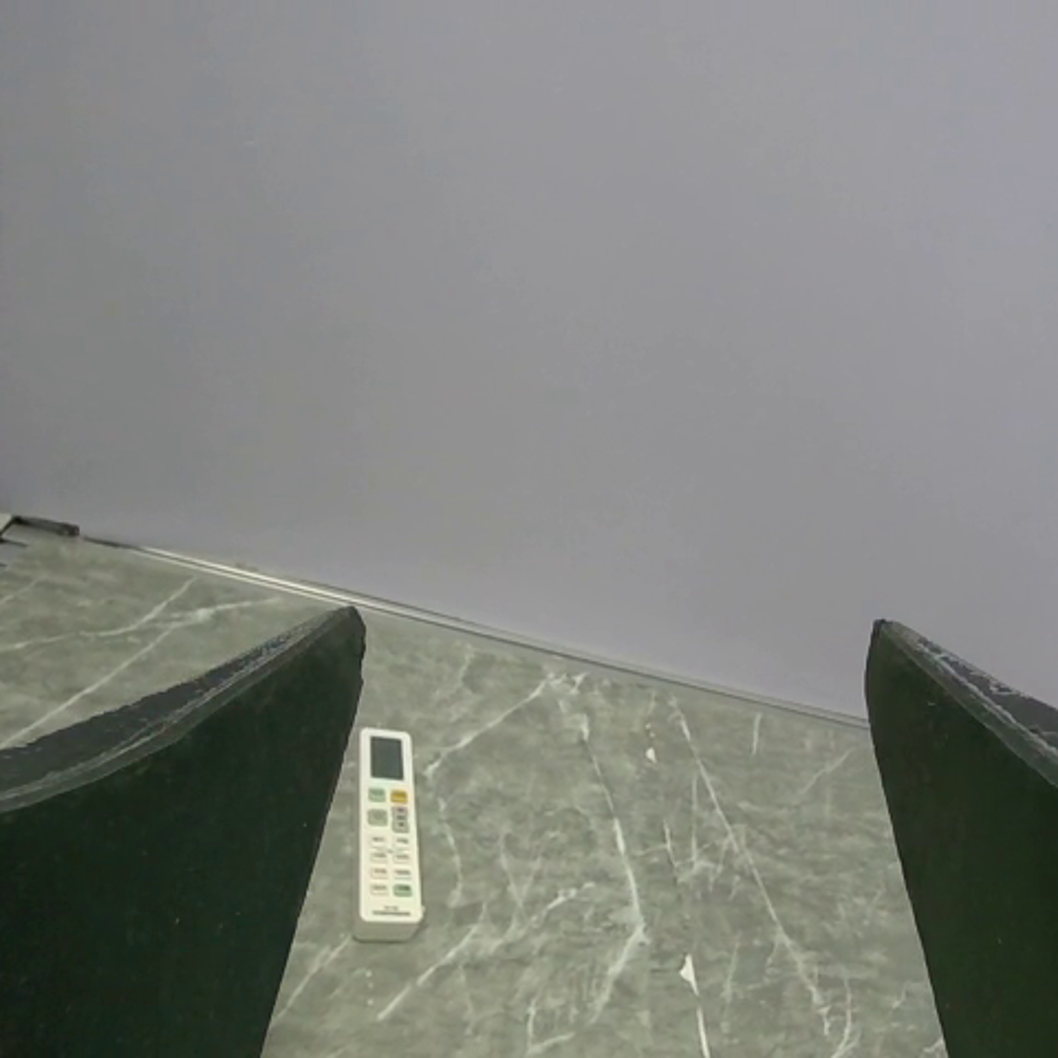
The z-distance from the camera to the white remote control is 50.3 cm.
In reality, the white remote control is 3.4 cm wide.
